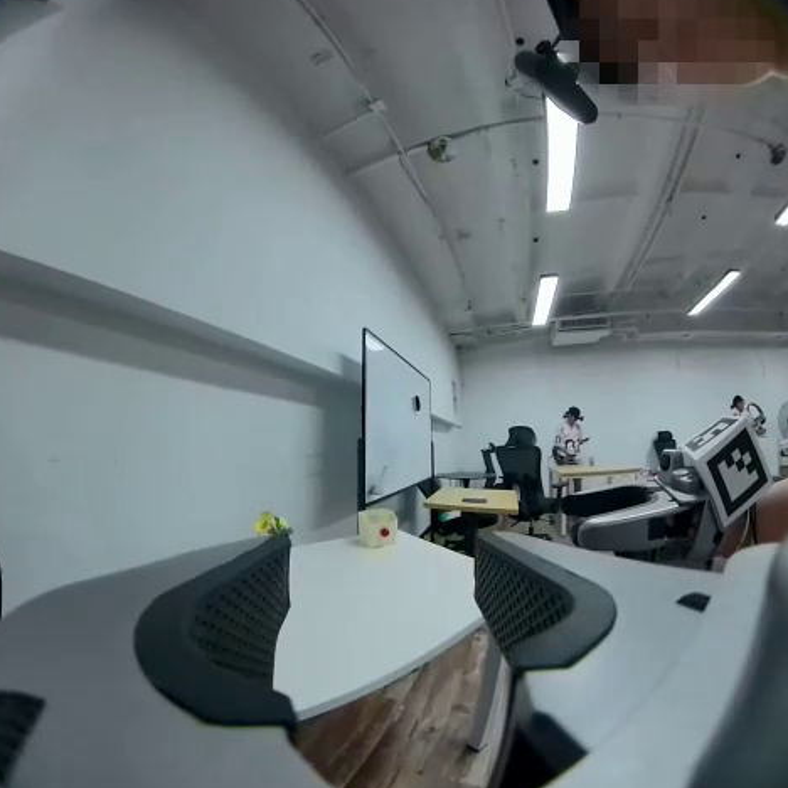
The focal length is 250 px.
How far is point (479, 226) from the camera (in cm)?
233.6
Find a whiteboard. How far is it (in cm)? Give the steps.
Position in the image: (396, 394)
Endpoints: (397, 352), (397, 492)
Apparent size = 492 - 352 = 140 px
Physical size: about 91.7 cm
Distance from the camera = focal length * physical size / apparent size = 250 * 91.7 / 140 = 163.8 cm
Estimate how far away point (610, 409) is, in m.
3.560
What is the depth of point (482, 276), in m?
3.169
